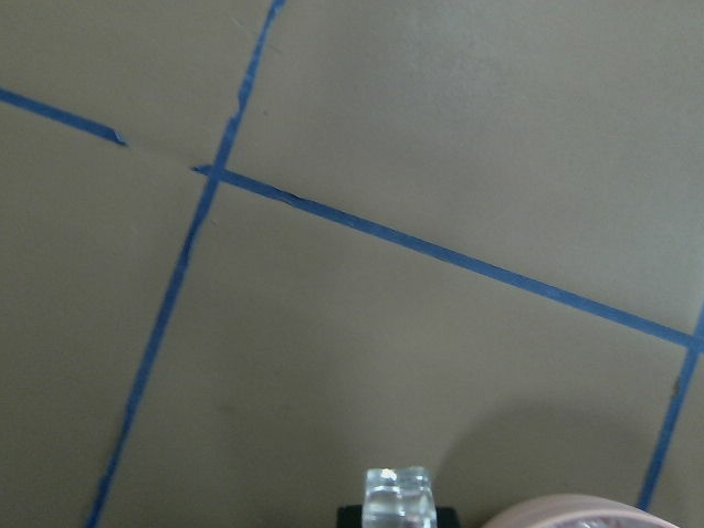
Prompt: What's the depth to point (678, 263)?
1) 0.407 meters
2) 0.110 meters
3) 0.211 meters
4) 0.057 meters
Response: 1

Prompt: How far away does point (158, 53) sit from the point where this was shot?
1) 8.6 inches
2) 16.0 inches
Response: 2

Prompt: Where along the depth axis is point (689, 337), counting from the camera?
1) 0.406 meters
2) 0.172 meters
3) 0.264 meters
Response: 1

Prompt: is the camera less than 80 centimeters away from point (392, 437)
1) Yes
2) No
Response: 1

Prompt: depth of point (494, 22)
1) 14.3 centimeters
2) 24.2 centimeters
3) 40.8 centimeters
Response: 3

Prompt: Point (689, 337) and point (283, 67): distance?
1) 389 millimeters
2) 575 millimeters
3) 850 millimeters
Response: 1

